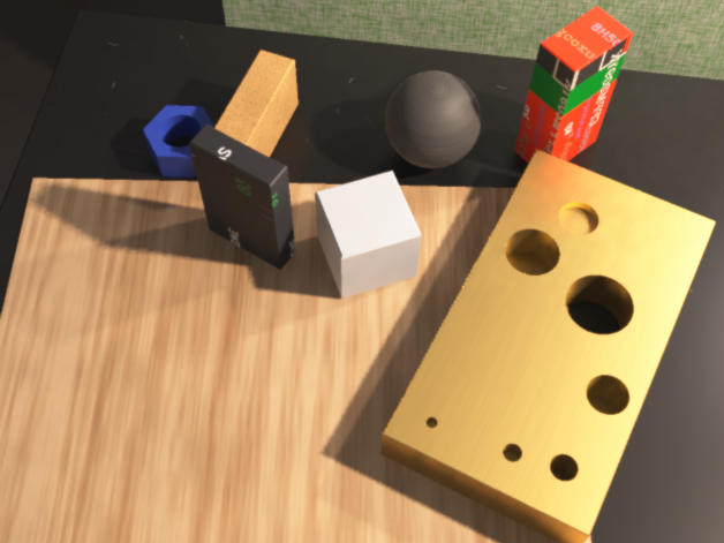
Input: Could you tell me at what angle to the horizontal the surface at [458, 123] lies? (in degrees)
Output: 51 deg
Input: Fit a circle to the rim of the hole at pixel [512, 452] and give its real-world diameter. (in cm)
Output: 0.9 centimetres
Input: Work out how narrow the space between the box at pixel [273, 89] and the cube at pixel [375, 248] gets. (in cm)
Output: 5.1 centimetres
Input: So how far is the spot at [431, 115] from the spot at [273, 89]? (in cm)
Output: 9.5 centimetres
